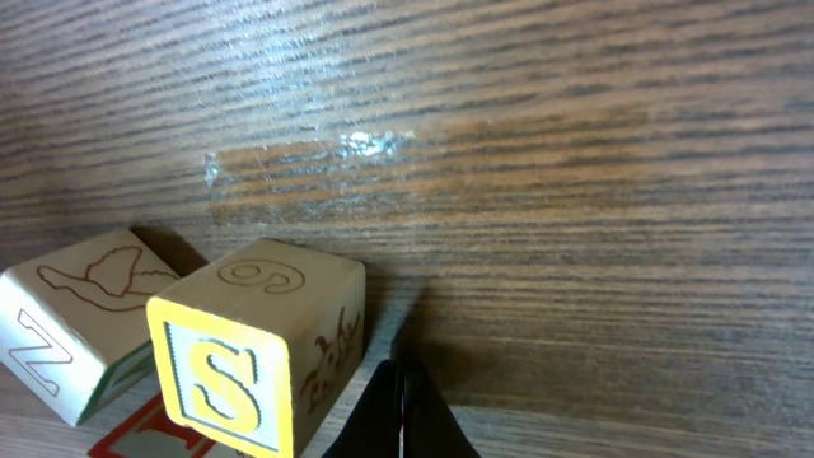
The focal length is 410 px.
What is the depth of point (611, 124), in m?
0.066
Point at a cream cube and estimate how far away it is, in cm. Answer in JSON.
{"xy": [256, 322], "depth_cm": 6.8}
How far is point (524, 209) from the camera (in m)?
0.075
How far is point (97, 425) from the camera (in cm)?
15.3
